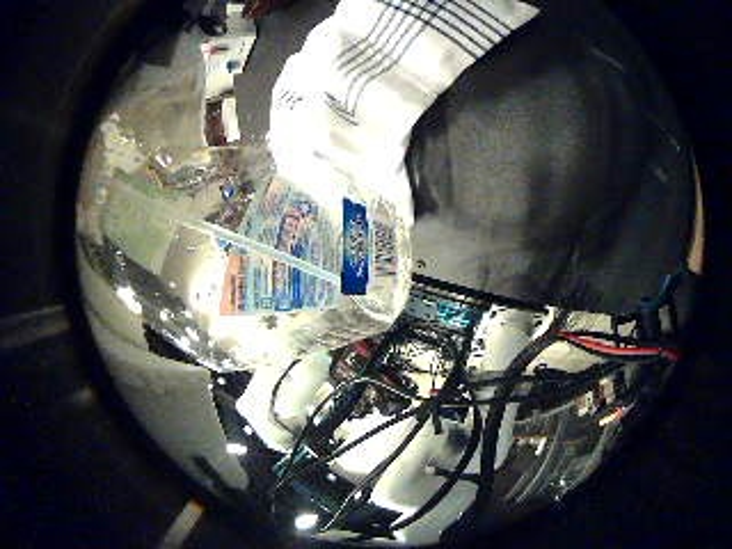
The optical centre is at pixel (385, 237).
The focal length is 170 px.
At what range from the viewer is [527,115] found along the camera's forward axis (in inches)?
4.32

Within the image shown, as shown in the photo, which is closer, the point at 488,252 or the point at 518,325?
the point at 488,252

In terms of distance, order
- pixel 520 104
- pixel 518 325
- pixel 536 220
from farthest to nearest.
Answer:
pixel 518 325 → pixel 536 220 → pixel 520 104

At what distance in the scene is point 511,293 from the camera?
0.198 meters

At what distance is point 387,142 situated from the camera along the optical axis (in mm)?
158

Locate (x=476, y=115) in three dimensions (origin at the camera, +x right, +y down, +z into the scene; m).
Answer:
(0.085, -0.114, 0.136)

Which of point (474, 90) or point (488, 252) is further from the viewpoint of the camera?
point (488, 252)

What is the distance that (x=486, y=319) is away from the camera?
0.328 metres

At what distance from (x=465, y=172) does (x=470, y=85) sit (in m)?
0.092

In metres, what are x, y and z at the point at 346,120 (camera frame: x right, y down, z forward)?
(-0.042, -0.107, 0.145)

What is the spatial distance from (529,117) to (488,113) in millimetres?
41

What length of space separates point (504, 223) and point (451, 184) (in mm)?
74

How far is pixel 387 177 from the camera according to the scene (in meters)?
0.190

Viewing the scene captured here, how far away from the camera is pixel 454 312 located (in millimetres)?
389

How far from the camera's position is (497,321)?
0.312m

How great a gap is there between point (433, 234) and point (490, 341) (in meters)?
0.351

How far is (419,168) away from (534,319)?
378 mm

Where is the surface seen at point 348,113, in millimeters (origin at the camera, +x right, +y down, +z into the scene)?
(-39, -113, 141)

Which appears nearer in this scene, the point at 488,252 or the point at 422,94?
the point at 422,94

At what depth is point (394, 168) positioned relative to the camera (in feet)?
0.604

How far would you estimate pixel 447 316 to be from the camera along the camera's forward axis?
1.342 feet

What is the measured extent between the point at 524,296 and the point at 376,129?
0.275 meters

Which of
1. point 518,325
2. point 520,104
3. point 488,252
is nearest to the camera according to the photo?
point 520,104
